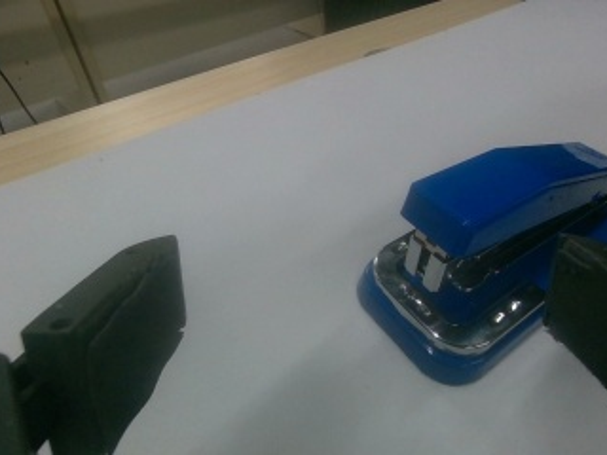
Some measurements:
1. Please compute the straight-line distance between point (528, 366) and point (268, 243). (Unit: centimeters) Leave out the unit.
11.3
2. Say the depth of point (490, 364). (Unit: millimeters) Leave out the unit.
137
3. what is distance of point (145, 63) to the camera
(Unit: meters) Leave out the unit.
1.320
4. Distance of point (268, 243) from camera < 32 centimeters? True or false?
true
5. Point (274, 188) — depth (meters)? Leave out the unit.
0.214
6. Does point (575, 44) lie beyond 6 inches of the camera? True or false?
true
